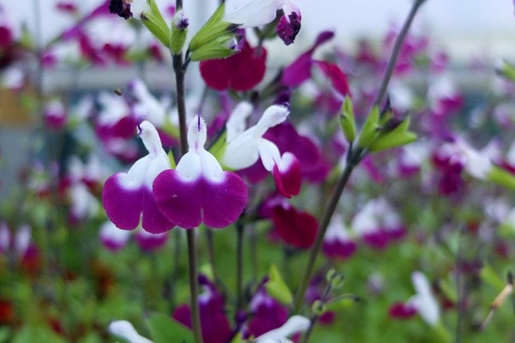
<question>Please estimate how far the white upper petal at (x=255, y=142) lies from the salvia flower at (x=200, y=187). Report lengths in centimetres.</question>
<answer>2.7cm</answer>
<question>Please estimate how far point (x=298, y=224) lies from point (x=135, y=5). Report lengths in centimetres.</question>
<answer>8.2cm</answer>
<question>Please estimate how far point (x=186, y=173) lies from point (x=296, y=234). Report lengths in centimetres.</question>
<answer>5.7cm</answer>
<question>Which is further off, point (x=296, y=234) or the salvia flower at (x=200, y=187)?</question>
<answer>point (x=296, y=234)</answer>
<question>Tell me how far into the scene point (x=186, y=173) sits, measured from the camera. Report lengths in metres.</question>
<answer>0.236m</answer>
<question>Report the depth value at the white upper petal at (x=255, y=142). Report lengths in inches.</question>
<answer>10.1in</answer>
